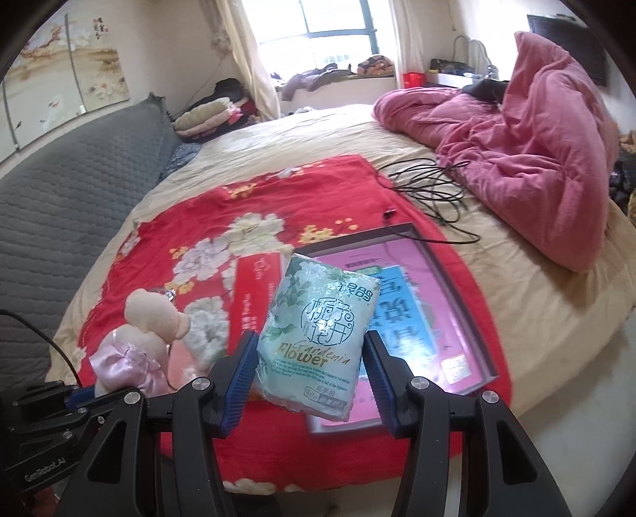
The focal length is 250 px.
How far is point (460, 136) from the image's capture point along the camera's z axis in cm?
53.8

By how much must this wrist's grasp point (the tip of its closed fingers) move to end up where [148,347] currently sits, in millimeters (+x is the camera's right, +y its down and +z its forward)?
(-115, 16, 7)

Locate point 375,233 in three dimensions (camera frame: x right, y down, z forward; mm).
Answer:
(110, -69, 425)

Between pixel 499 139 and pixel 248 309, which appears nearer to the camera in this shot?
pixel 248 309

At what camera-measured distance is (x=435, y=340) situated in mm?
290

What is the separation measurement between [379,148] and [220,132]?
145.8cm

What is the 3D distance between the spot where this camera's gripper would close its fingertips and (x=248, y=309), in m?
0.18

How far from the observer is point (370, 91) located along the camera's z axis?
2319 millimetres

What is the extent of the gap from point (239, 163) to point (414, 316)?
0.96 m

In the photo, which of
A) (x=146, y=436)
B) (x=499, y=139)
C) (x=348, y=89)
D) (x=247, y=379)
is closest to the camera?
(x=146, y=436)

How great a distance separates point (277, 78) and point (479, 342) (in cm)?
329.2

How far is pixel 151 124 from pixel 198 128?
0.44 m

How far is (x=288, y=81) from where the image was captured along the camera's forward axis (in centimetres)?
219.3

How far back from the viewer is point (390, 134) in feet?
2.93

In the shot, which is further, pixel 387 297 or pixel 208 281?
pixel 208 281

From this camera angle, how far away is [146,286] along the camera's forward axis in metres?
0.50

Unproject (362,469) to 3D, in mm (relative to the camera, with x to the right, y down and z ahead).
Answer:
(58, 230, 215)

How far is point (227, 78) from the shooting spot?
2.00m

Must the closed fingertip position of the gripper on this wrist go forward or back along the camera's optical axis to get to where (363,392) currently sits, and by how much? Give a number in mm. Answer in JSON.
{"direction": "forward", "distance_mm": 138}

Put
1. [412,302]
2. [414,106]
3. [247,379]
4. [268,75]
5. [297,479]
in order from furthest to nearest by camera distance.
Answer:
[268,75], [414,106], [412,302], [297,479], [247,379]

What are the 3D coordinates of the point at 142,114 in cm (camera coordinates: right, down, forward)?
(-119.5, -111.0, 114.1)

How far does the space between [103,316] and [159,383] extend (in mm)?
541

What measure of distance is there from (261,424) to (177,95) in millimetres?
2846

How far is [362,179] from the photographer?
634 millimetres

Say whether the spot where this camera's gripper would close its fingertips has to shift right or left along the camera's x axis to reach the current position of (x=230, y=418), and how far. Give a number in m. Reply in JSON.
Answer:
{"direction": "left", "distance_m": 0.029}

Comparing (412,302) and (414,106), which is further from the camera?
(414,106)

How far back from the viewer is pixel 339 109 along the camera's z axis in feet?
4.75
